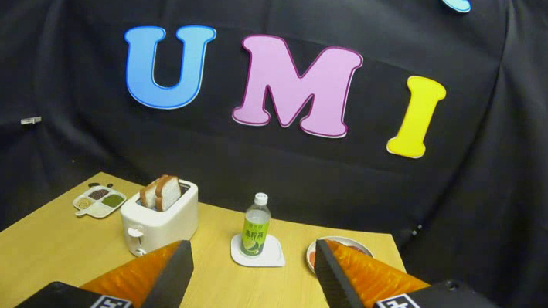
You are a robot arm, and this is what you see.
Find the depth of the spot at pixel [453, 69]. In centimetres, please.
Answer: 61.5 cm
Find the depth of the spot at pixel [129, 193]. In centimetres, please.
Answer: 83.1 cm
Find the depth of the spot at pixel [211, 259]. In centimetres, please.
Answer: 59.8 cm
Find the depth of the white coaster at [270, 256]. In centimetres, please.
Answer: 62.9 cm
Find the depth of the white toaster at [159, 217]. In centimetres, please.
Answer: 49.8 cm
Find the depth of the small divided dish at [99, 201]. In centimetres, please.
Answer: 71.2 cm
